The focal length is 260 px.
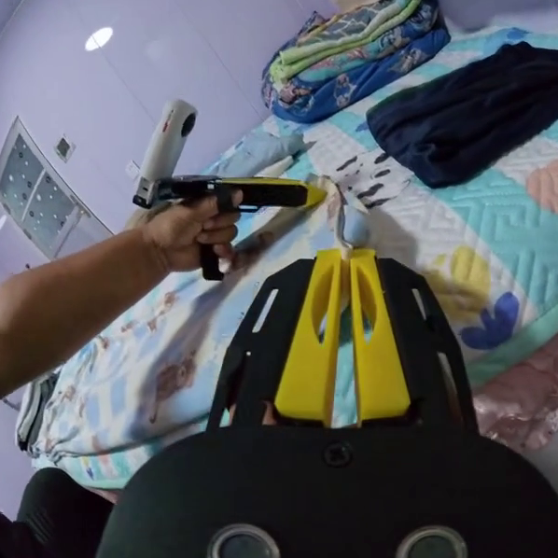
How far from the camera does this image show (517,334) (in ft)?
0.41

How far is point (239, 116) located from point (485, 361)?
181.0 cm

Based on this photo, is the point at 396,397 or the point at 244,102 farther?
the point at 244,102

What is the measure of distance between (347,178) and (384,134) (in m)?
0.10

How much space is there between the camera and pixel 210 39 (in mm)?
1196

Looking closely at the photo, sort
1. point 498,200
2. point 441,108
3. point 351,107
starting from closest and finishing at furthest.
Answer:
point 498,200, point 441,108, point 351,107

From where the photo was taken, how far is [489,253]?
14.8 cm

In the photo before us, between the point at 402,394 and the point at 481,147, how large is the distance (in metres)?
0.26

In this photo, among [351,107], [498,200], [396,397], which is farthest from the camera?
[351,107]

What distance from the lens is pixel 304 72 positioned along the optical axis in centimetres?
62.0

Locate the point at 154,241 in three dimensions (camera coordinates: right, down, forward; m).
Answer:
(-0.152, -0.042, 0.306)

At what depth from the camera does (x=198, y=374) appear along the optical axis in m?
0.28

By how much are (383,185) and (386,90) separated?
0.51m

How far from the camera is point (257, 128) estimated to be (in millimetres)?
1476

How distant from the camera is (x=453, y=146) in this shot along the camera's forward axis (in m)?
0.20

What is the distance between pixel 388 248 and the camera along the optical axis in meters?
0.21

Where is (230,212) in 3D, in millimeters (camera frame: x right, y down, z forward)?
(-58, -74, 296)

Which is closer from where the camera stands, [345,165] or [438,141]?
[438,141]

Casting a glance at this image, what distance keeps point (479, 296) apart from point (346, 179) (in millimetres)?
299

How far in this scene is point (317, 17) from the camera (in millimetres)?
1030

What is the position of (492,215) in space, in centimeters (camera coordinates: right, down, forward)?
(16.5, -4.8, 15.5)

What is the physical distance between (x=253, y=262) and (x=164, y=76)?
1720 millimetres

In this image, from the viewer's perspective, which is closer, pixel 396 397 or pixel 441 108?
pixel 396 397
